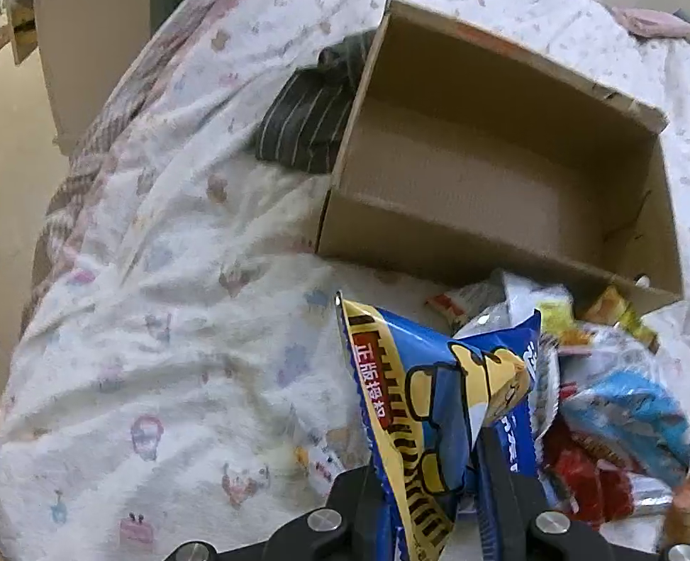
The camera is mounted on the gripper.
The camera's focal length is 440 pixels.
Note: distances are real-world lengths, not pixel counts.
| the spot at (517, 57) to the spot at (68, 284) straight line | 400 millimeters |
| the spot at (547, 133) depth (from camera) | 380 millimeters |
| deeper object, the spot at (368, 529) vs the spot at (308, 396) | the spot at (308, 396) |
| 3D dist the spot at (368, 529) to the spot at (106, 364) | 237 millimeters |
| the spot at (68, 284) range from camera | 294 millimeters |
